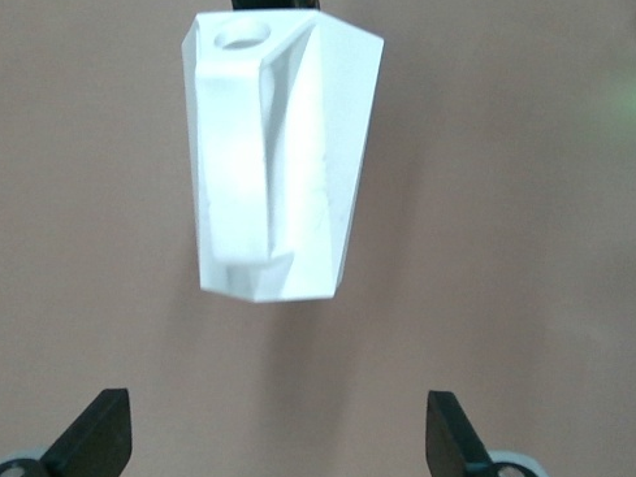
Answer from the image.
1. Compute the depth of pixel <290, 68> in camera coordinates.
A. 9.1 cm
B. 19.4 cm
B
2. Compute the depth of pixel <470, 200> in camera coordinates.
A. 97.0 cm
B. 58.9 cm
B
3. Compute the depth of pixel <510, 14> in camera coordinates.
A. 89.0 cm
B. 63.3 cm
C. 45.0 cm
B
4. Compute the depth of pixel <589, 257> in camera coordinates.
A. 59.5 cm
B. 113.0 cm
A
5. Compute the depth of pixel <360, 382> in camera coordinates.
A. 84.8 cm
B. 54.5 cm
B
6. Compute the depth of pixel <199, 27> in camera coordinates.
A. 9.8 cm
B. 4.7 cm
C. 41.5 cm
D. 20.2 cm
D
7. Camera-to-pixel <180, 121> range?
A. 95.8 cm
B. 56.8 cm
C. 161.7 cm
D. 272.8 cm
B
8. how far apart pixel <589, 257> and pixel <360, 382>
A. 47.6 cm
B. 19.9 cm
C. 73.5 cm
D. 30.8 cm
D
